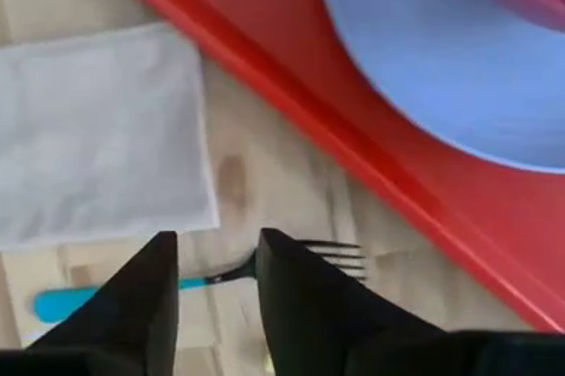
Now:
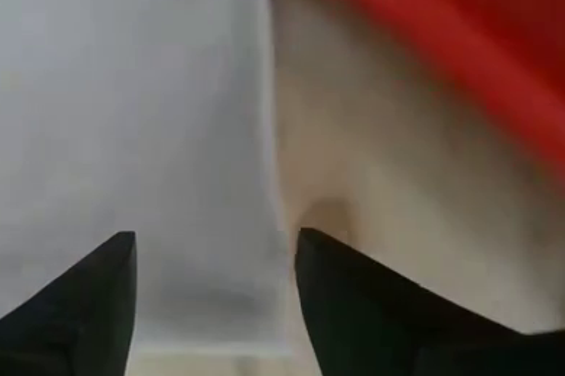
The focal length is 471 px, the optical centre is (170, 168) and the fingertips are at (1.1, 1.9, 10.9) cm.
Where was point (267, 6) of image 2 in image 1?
[200, 80]
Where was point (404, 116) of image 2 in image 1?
[262, 118]
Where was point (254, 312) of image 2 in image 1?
[198, 209]
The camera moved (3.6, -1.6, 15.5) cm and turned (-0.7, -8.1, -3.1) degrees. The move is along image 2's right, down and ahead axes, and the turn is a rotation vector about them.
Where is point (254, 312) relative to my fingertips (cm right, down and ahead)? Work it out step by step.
Same point in image 1: (198, 209)
Lens distortion: small
With the camera's turn undone = (198, 209) rotated by (0.7, 8.1, 3.1) degrees = (264, 207)
Shift in y = 207 − 312 = -105 px
Pixels from centre = 207 − 168 = 39 px
Depth = (focal length × move down − pixels from centre × move ahead) / shift = (471 × (-1.6) − 39 × 15.5) / (-105) = (-753.6 − 604.5) / (-105) = -1358.1 / (-105) = 12.9 cm
Right of the camera = (x − centre x) × depth / focal length = (254 − 170) × 12.9 / 471 = 2.3 cm
Down from the camera = (y − centre y) × depth / focal length = (312 − 168) × 12.9 / 471 = 3.9 cm
Offset = (right, down, depth) − fingertips = (2.3, 3.9, 12.9) − (1.1, 1.9, 10.9) = (1.2, 2.0, 2.0) cm
Between the fingers? no
